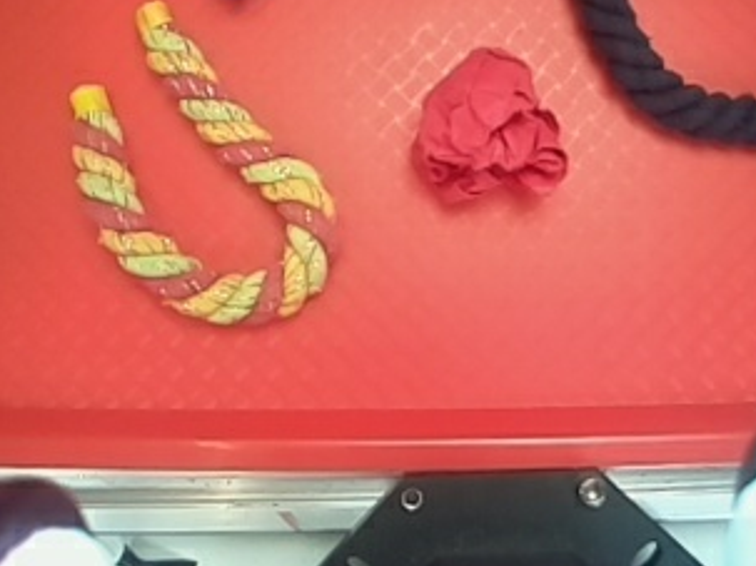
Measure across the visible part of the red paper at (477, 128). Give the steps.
Physical size ≈ 4.9 cm
Edges: (450, 73), (511, 196)
Size in the image = √((511 - 450)² + (196 - 73)²) = 137 px
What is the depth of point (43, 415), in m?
0.272
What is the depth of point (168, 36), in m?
0.289
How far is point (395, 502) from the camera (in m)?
0.262
